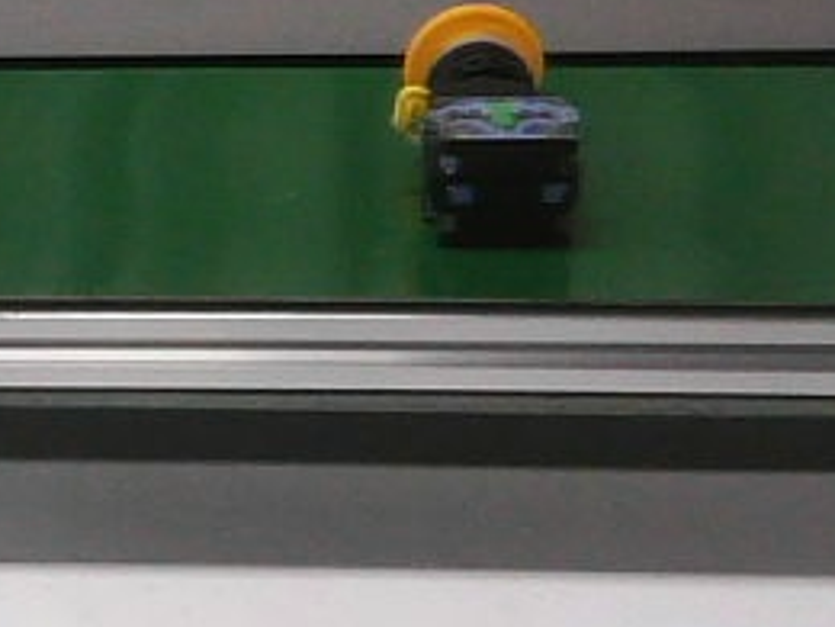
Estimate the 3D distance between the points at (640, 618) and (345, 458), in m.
0.092
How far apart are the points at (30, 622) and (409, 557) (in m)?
0.091
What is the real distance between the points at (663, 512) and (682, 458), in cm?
2.5
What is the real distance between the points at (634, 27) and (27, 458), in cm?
37.4
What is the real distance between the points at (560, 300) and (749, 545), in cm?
8.5
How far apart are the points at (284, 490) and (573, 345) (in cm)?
9.1
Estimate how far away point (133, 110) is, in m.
0.465
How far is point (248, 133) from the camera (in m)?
0.449
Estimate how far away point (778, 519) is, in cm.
39.3
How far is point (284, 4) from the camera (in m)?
0.689
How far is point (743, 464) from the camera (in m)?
0.413
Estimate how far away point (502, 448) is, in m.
0.420
